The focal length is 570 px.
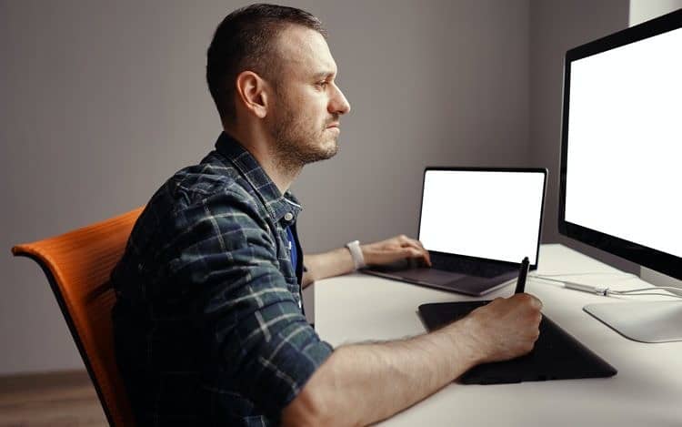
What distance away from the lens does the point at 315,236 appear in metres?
2.43

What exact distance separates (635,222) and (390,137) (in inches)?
60.0

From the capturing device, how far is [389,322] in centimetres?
100

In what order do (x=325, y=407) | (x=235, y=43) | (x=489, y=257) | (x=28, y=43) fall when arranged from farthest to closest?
(x=28, y=43) → (x=489, y=257) → (x=235, y=43) → (x=325, y=407)

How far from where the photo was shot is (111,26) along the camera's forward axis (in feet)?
7.48

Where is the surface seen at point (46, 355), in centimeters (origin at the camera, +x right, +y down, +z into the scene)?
(-123, 59, 240)

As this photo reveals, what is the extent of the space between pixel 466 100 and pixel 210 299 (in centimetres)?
191

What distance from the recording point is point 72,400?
2.31 m

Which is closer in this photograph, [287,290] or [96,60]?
[287,290]

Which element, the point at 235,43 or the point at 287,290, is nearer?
the point at 287,290

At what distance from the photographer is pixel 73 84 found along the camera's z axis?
90.5 inches

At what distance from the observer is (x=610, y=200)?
1.01 metres

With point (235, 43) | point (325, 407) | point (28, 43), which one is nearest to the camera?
point (325, 407)

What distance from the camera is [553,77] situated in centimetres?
210

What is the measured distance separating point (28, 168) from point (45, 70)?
0.40 m

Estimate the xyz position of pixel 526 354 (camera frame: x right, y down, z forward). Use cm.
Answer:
(26, 20, 81)

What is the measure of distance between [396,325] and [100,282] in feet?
1.56

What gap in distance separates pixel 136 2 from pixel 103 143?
58 cm

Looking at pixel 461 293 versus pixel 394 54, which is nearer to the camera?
pixel 461 293

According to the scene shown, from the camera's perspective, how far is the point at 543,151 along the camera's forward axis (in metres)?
2.22

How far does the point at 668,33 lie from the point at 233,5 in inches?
71.5

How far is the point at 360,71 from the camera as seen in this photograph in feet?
7.70

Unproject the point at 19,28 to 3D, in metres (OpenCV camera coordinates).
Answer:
(-1.26, -0.72, 2.25)
